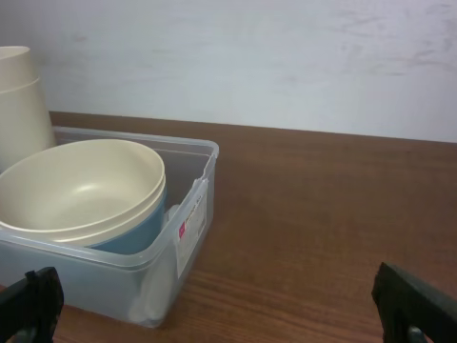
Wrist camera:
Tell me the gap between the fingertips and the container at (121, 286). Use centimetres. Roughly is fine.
16 cm
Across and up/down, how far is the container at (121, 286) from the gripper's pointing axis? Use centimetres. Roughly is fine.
left: 7 cm, down: 10 cm
